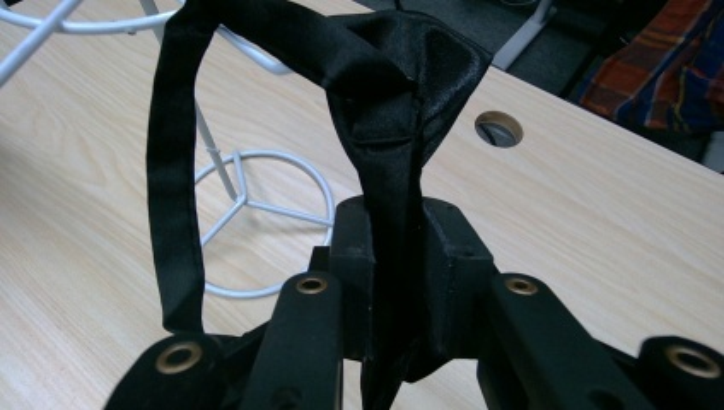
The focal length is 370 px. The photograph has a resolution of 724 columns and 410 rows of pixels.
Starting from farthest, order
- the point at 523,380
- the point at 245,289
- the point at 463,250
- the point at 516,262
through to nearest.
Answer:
the point at 516,262
the point at 245,289
the point at 463,250
the point at 523,380

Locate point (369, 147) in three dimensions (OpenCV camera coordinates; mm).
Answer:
(2, -14, 89)

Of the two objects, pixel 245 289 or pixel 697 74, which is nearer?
pixel 245 289

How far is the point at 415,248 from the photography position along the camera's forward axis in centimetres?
9.3

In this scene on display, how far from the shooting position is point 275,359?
0.175ft

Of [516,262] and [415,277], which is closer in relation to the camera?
[415,277]

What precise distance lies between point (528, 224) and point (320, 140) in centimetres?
20.4

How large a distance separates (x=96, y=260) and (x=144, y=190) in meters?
0.068

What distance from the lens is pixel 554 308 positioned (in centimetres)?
6.5

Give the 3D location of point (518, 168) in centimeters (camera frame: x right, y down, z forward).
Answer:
(14.9, -3.5, 35.3)

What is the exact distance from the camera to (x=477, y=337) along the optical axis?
78 mm

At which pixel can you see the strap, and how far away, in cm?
(388, 103), 8.7 cm

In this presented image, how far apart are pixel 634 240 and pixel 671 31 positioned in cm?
71.2

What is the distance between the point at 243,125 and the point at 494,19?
151.3 centimetres

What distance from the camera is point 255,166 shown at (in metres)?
0.340

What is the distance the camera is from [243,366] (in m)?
0.065

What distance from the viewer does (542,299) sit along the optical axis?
67 millimetres

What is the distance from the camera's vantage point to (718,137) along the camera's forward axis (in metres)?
1.172
